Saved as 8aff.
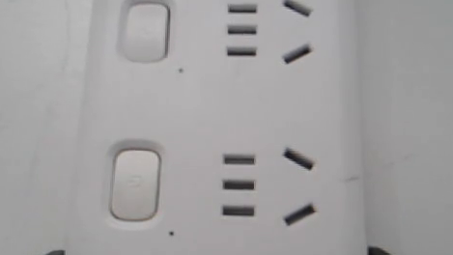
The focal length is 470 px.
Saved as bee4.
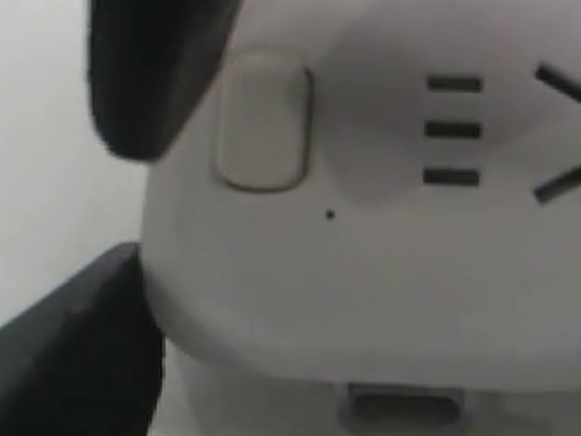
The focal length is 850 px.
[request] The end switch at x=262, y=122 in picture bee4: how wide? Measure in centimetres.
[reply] around 1.2 centimetres
